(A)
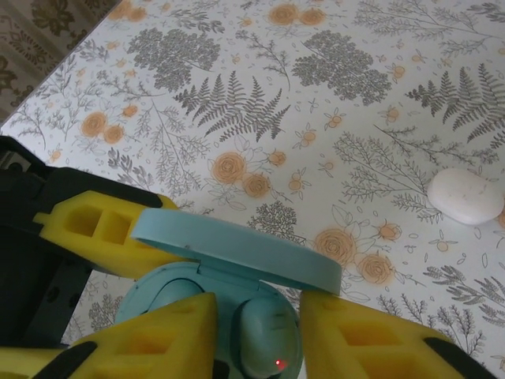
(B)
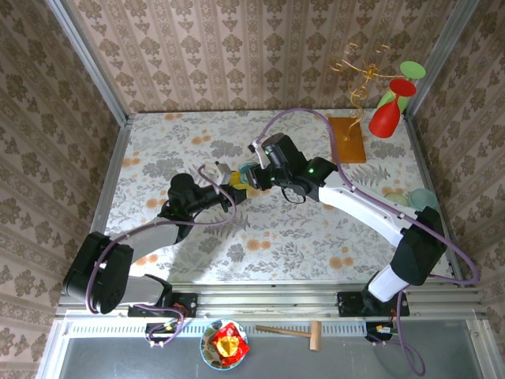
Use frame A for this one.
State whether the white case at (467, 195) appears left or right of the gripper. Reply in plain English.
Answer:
From what I can see, right.
